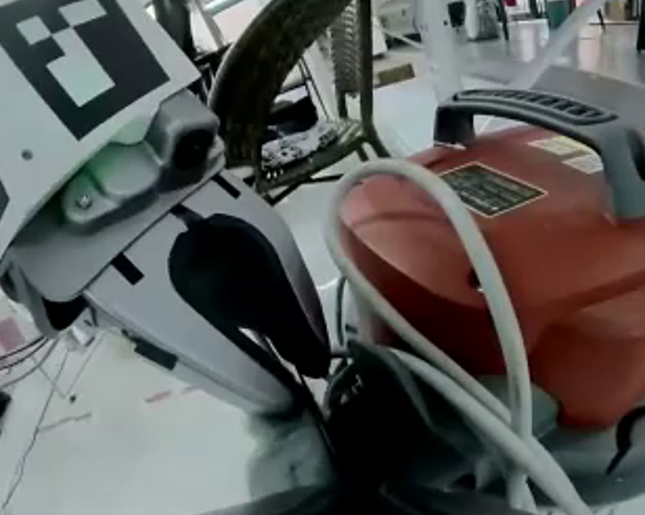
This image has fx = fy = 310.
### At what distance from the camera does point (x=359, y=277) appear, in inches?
5.6 inches

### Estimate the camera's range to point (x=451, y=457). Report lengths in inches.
4.3 inches

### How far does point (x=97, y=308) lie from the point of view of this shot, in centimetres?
11.4 centimetres

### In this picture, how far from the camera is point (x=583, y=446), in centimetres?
9.7 centimetres

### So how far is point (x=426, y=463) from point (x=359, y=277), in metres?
0.089 metres

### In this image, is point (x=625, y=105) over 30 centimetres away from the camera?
yes

